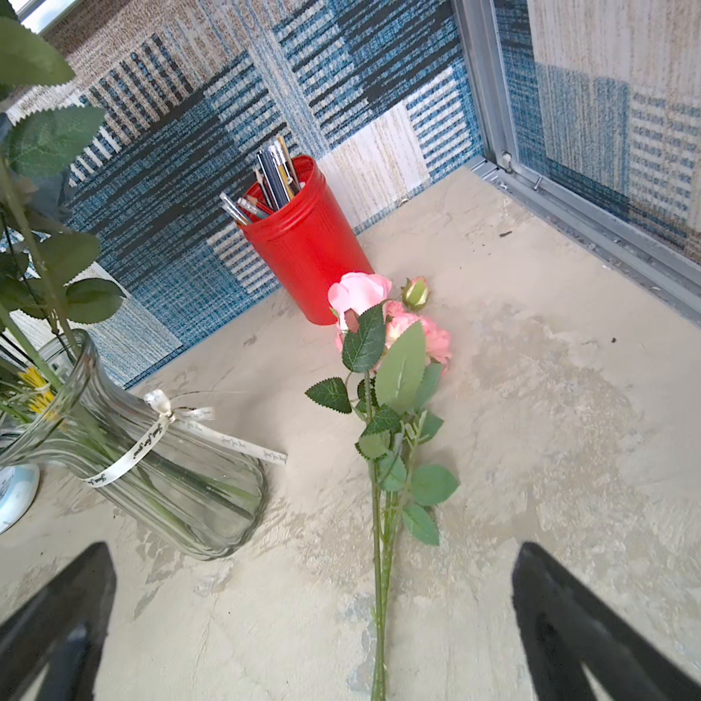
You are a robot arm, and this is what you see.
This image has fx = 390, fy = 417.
The axial distance from the jaws to the vase at <148, 468> is 6.5 inches.
The gripper's remaining advance to be level with the cut pink flowers at <385, 328> is 9.9 inches.
The sideways correction needed to align the end effector with the cut pink flowers at <385, 328> is 1.9 inches right.
With the gripper as reference, the vase at <148, 468> sits to the left.
